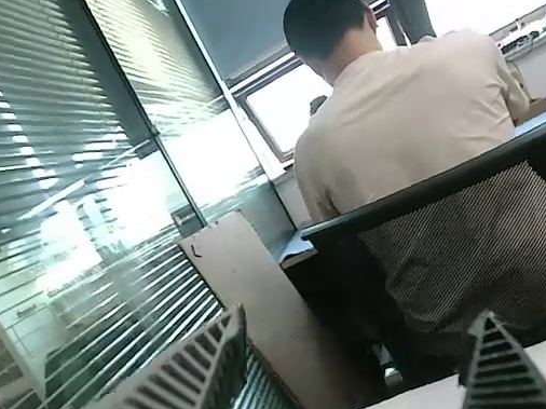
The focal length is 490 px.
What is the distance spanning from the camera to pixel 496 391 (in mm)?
95

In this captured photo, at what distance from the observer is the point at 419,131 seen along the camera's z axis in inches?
31.19

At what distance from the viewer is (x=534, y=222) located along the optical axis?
659 millimetres

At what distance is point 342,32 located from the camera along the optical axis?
2.929 feet

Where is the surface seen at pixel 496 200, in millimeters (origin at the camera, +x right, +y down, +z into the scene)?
(307, -6, 670)

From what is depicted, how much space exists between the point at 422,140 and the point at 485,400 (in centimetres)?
73.7

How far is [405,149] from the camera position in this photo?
796mm

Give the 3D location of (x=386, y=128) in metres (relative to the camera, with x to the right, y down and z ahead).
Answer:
(0.188, -0.124, 0.810)

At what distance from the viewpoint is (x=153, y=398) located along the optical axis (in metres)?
0.093

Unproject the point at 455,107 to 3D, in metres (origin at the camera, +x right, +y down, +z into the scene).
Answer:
(0.294, -0.156, 0.791)

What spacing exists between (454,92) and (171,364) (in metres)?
0.790

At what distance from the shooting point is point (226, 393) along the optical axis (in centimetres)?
10.4

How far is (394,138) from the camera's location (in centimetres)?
80.3

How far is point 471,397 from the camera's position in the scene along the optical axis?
0.095 metres
